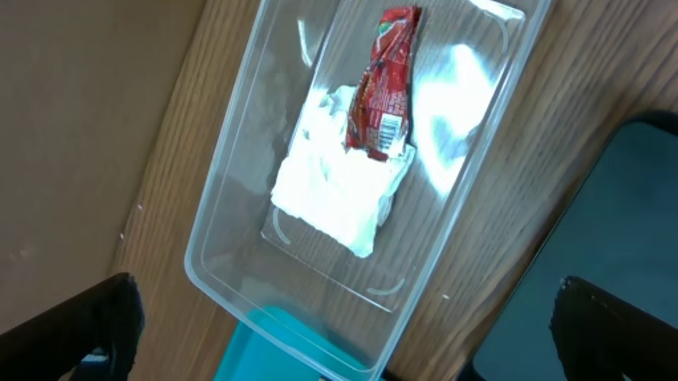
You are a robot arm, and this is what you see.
The gap from the gripper tips to the white napkin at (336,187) is around 30 cm.
Relative to the camera, the red wrapper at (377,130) sits at a depth of 36 cm.
